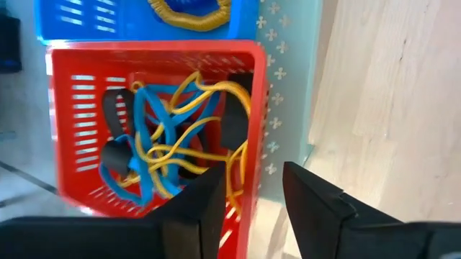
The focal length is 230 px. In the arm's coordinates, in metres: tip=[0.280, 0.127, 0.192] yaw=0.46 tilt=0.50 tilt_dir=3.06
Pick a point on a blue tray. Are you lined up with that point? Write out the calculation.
Blue tray: pixel (70, 20)
Spot straight below the gripper: (279, 154)
Gap right in the picture ≈ -0.143 m
Gap up in the picture ≈ 0.094 m
Picture right, in the arm's axes = (cos(yaw), sin(yaw)) = (cos(0.46), sin(0.46)) = (0.896, 0.444)
Picture up, in the arm's axes = (-sin(yaw), cos(yaw)) = (-0.444, 0.896)
Move = gap right * picture right + gap up * picture up = -0.143 * (0.896, 0.444) + 0.094 * (-0.444, 0.896) = (-0.170, 0.021) m
New position = tip + move = (0.280, 0.127) + (-0.170, 0.021) = (0.110, 0.148) m
Length of the move = sqrt((-0.170)^2 + 0.021^2) = 0.171 m
Lined up (within 0.02 m)? 0.171 >= 0.02, so no
